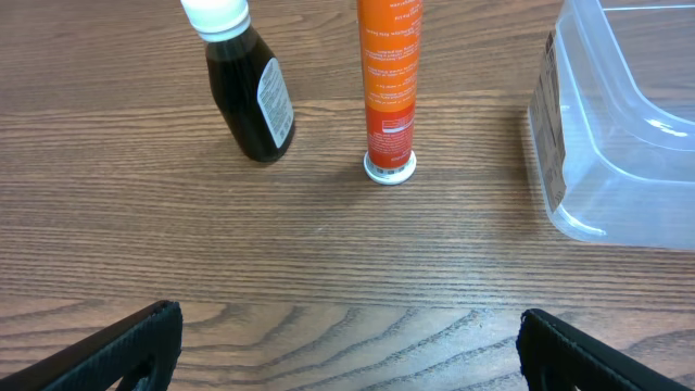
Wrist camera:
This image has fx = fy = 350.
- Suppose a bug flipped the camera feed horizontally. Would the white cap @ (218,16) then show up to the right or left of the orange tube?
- right
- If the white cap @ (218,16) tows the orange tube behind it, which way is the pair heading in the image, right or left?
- left
